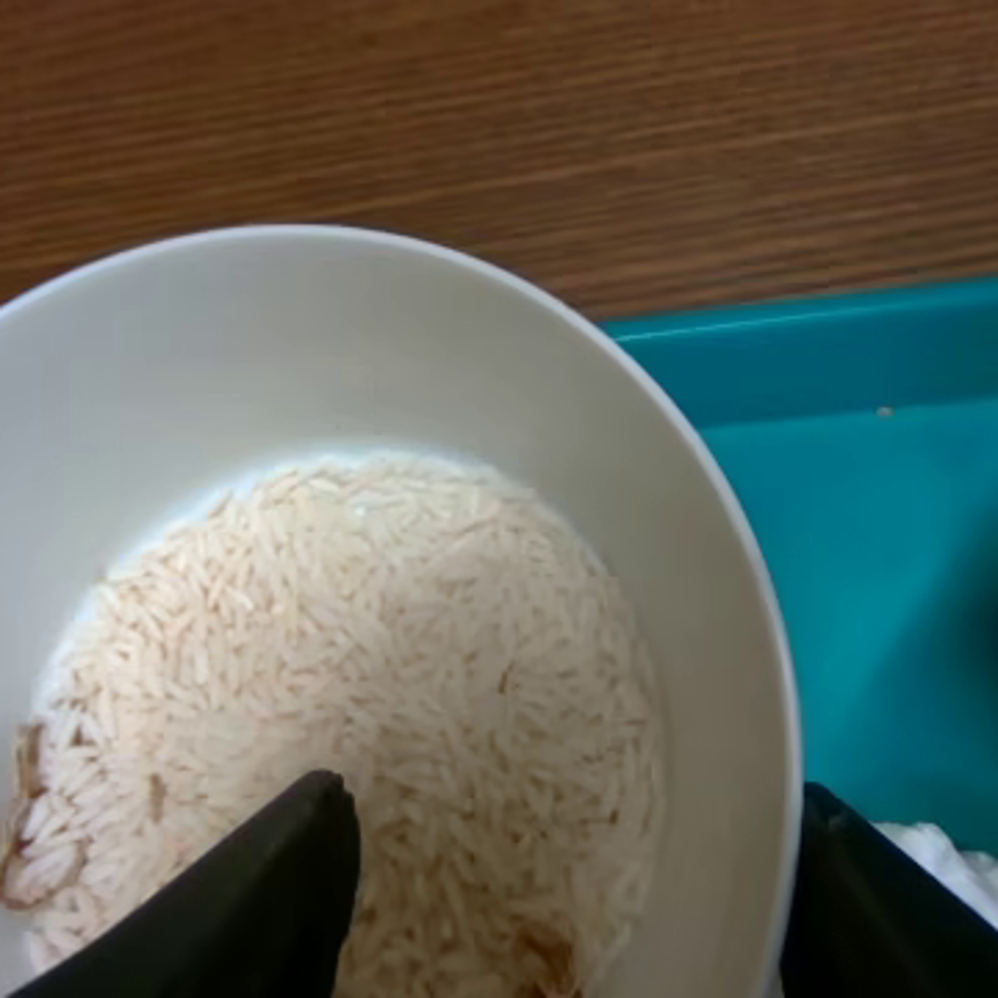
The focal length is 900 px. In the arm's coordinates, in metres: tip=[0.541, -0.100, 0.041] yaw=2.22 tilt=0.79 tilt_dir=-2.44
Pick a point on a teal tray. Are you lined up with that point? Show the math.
Teal tray: pixel (979, 433)
Going straight down, the gripper lands at: (564, 817)
Error right in the picture ≈ 0.065 m
Error up in the picture ≈ 0.060 m
Picture right, in the arm's axes = (cos(yaw), sin(yaw)) = (cos(2.22), sin(2.22)) = (-0.605, 0.797)
Picture up, in the arm's axes = (-sin(yaw), cos(yaw)) = (-0.797, -0.605)
Move = error right · picture right + error up · picture up = 0.065 · (-0.605, 0.797) + 0.060 · (-0.797, -0.605) = (-0.087, 0.016) m
Target = tip + move = (0.541, -0.100) + (-0.087, 0.016) = (0.454, -0.084) m
Length of the move = √((-0.087)² + 0.016²) = 0.088 m
Lined up (within 0.02 m)? 0.088 ≥ 0.02, so no
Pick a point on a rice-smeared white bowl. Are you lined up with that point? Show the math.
Rice-smeared white bowl: pixel (234, 350)
Going straight down, the gripper lands at: (564, 817)
Error right in the picture ≈ -0.044 m
Error up in the picture ≈ 0.058 m
Picture right, in the arm's axes = (cos(yaw), sin(yaw)) = (cos(2.22), sin(2.22)) = (-0.605, 0.797)
Picture up, in the arm's axes = (-sin(yaw), cos(yaw)) = (-0.797, -0.605)
Move = error right · picture right + error up · picture up = -0.044 · (-0.605, 0.797) + 0.058 · (-0.797, -0.605) = (-0.020, -0.070) m
Target = tip + move = (0.541, -0.100) + (-0.020, -0.070) = (0.521, -0.170) m
Length of the move = √((-0.020)² + (-0.070)²) = 0.073 m
Lined up (within 0.02 m)? 0.073 ≥ 0.02, so no
